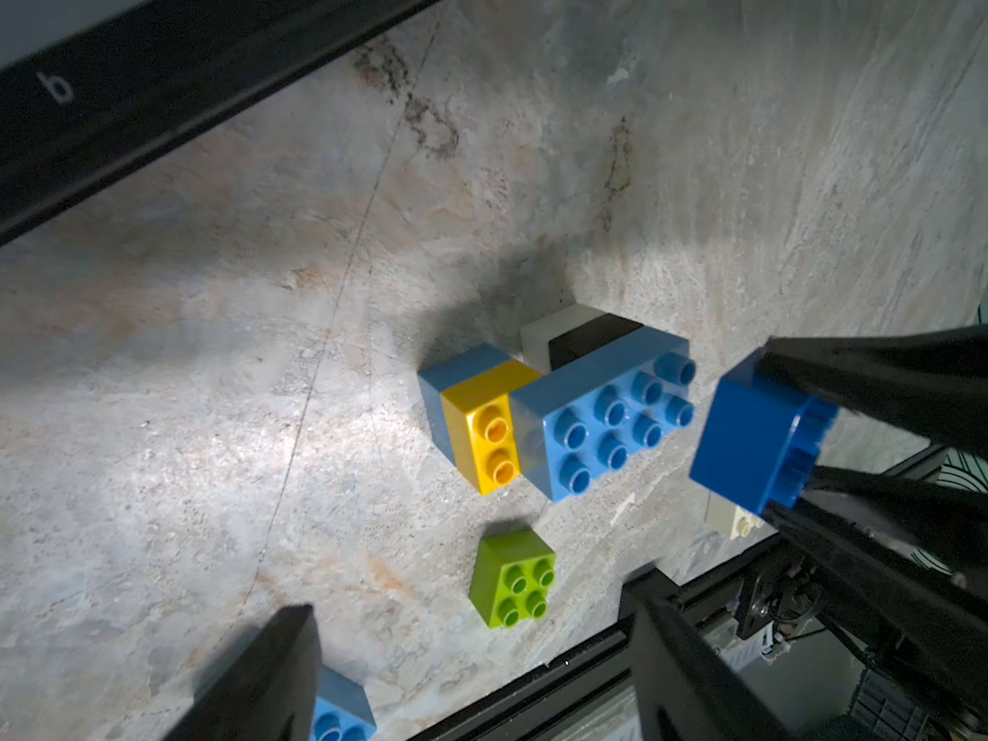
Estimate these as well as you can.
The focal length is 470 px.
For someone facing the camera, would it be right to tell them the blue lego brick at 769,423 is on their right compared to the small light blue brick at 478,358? no
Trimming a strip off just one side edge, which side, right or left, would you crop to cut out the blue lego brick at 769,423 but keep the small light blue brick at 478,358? right
